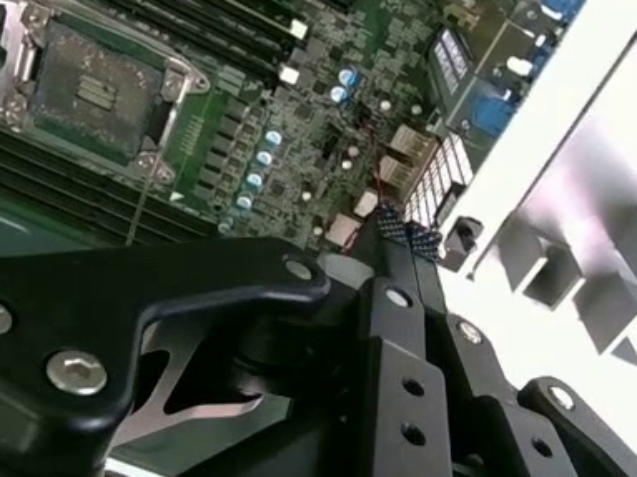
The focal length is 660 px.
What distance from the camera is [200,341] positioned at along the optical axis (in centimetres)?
9.9

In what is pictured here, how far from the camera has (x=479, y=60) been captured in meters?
0.230

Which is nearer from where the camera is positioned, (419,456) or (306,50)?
(419,456)

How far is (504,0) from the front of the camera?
234 millimetres

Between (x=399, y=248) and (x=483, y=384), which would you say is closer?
(x=483, y=384)

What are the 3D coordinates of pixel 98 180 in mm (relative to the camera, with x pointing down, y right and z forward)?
(-32, -121, 371)

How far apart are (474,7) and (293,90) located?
106mm

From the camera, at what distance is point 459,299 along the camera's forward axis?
0.418m

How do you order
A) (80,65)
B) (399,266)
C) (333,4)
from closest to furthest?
1. (399,266)
2. (333,4)
3. (80,65)

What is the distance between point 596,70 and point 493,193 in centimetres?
4.4

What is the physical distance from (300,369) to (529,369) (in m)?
0.368

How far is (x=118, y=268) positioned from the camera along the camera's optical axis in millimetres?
93

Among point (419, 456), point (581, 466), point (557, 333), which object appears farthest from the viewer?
point (557, 333)

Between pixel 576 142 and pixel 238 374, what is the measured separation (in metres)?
0.307

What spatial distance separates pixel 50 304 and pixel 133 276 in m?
0.014

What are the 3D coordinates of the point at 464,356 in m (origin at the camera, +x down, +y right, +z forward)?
(0.021, 0.026, 0.113)

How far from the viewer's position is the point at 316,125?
351 millimetres

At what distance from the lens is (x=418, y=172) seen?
330 millimetres

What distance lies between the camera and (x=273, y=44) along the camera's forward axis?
0.333 meters

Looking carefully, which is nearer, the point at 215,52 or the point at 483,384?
the point at 483,384

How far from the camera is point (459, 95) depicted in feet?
0.771

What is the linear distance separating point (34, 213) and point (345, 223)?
18.1 centimetres

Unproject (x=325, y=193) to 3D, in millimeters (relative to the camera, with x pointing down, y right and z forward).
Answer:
(-24, 4, 367)
